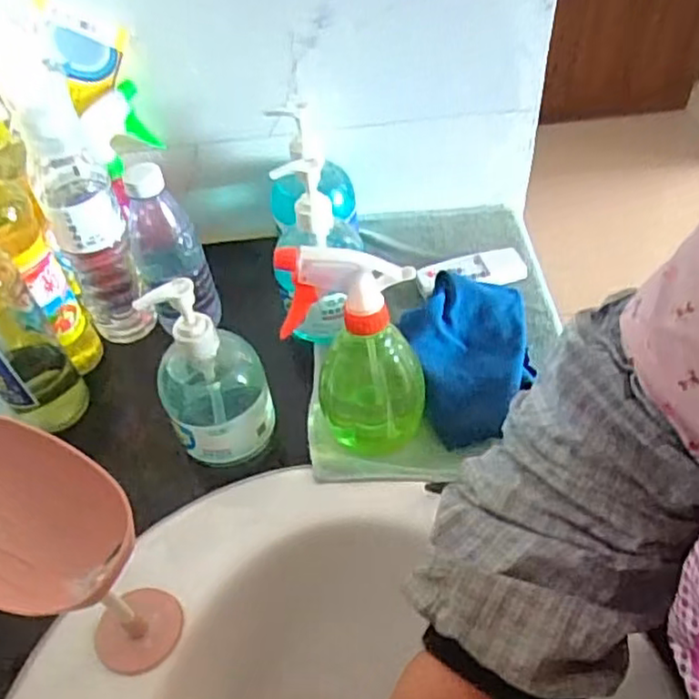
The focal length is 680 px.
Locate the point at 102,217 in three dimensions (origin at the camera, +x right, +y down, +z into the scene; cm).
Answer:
(-20.7, -11.0, 57.1)

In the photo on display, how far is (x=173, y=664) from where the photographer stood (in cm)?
43.9

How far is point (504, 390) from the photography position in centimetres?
56.1

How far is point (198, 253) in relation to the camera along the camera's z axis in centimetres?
61.0

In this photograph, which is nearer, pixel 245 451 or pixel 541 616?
pixel 541 616

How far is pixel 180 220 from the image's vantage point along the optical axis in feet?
1.950

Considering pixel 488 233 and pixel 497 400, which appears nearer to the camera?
pixel 497 400

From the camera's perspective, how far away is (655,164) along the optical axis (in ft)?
7.121

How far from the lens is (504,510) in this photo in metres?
0.333

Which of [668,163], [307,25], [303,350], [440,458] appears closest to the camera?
[440,458]

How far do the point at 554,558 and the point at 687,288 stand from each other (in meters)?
0.133

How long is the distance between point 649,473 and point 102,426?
55.4 centimetres

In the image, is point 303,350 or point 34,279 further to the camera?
point 303,350

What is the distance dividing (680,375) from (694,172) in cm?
218.3

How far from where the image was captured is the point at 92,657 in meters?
0.439

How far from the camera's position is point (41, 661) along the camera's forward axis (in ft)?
1.447

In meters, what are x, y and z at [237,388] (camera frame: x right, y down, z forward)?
(-0.088, 0.031, 0.523)

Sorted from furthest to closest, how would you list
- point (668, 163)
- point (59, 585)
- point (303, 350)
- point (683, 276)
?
point (668, 163)
point (303, 350)
point (59, 585)
point (683, 276)

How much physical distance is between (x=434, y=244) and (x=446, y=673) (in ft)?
1.621

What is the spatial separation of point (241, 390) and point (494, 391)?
0.207 meters

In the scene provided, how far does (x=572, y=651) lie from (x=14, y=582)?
10.93 inches

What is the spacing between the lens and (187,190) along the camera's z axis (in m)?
0.709

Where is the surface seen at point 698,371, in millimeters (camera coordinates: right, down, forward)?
(141, 10, 278)
